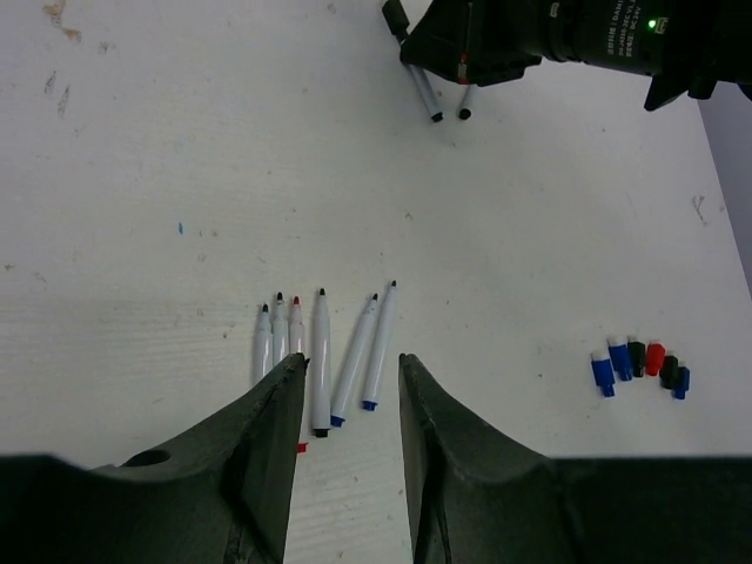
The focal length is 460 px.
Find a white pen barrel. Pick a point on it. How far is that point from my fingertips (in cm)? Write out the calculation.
Where the fingertips would meet: at (357, 361), depth ≈ 14.8 cm
White pen barrel: at (374, 376), depth ≈ 28.7 cm
Forward = object depth − fingertip depth = 28.7 − 14.8 = 13.9 cm
Right of the fingertips ≈ 0.2 cm
Down from the fingertips ≈ 3.2 cm
Straight-line distance = √(forward² + right² + down²) = √(13.9² + 0.2² + 3.2²) = 14.3 cm
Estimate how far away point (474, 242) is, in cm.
36.9
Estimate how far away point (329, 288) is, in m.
0.291
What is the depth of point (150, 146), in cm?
25.3
